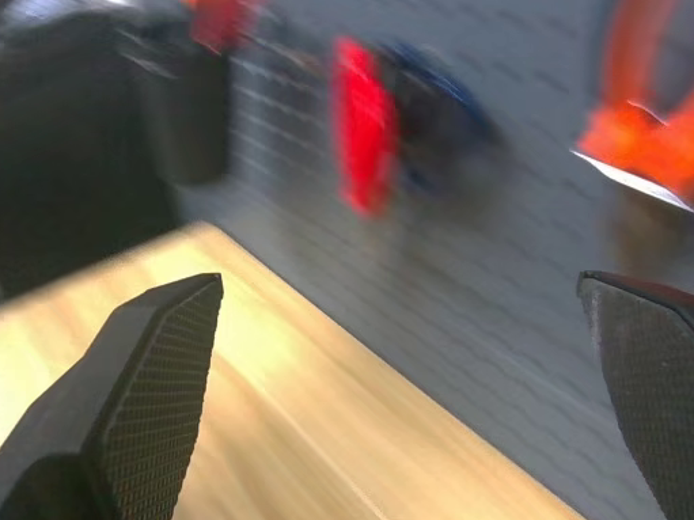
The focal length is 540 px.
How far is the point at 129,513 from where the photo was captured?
66 millimetres

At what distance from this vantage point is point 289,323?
1.822 ft

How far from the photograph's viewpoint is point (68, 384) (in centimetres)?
6.8

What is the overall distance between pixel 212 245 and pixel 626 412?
0.64 meters

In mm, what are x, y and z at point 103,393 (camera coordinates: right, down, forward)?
(-29, 16, 64)

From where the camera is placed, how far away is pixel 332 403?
480mm

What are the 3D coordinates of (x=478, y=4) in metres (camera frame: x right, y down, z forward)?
(0.066, -0.128, 0.262)

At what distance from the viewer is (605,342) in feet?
0.32

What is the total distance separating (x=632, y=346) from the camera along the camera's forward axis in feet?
0.28

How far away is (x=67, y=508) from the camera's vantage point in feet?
0.20

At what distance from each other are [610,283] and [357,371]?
0.42m

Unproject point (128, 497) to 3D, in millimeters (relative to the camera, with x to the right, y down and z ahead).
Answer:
(-27, 29, 66)

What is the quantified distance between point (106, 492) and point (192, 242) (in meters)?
0.66

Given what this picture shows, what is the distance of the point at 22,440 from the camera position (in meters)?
0.06

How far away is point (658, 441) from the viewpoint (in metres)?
0.08
